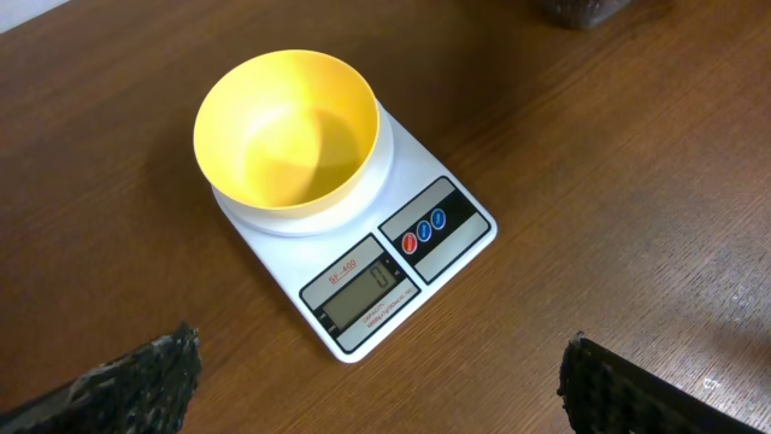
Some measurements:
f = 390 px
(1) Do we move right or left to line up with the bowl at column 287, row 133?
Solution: left
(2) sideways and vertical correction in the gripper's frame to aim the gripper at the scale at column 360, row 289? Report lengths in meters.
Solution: 0.018 left, then 0.095 down
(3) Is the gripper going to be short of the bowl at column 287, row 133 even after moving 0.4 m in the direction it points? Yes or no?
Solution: no
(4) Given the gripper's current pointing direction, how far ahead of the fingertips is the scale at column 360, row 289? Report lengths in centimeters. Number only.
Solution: 15.4
